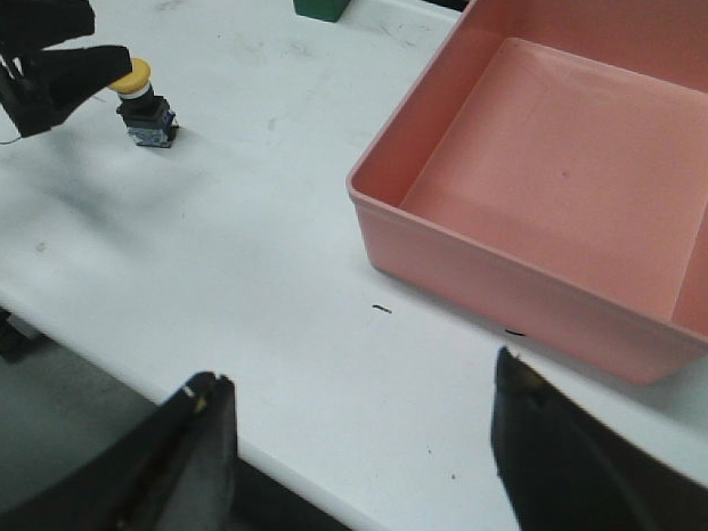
Pixel 149,294 lies at roughly four hundred forty millimetres from the camera.
The front-to-back separation from pixel 202,434 back to pixel 122,84 is three hundred fifty-five millimetres.
Of pixel 86,222 and pixel 347,48, nearest the camera position is pixel 86,222.
The scene depth at pixel 396,373 is three hundred ninety-eight millimetres.
Along the camera's viewing axis, pixel 84,320 is four hundred thirty-one millimetres out.
The actual distance between pixel 122,84 and pixel 149,294 is close to one hundred seventy-one millimetres.
